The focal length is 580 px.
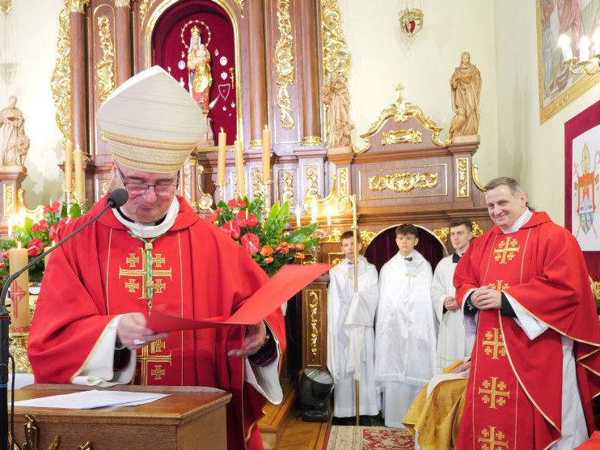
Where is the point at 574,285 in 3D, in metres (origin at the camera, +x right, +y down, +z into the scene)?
(1.49, 0.33, 3.26)

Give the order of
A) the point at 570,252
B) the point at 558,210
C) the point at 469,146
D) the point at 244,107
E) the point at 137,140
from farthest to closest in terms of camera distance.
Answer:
1. the point at 244,107
2. the point at 469,146
3. the point at 558,210
4. the point at 570,252
5. the point at 137,140

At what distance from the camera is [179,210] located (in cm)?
220

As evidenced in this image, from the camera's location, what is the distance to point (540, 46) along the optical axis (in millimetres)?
5956

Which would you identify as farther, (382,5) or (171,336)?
(382,5)

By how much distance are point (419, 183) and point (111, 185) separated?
5276mm

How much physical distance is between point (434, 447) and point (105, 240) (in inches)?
116

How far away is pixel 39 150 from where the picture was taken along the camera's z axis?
8765 millimetres

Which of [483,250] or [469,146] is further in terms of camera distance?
[469,146]

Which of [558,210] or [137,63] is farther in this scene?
[137,63]

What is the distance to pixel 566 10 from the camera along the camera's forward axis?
5.09m

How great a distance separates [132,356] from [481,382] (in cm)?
239

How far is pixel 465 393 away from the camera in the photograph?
3750 mm

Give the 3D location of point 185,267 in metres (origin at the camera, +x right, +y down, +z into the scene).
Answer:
(-0.42, 0.16, 2.11)

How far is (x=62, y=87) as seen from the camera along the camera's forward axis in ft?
28.6

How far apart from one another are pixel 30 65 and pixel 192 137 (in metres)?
8.21

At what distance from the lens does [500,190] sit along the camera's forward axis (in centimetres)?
361

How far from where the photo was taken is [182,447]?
1138 millimetres

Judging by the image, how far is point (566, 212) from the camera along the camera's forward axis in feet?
16.3

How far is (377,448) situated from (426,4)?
5919 mm

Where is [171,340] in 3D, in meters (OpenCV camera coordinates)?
(-0.45, 0.41, 2.01)

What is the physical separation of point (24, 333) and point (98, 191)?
5.42 meters

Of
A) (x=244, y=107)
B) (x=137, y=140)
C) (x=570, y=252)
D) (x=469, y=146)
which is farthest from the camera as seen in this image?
(x=244, y=107)
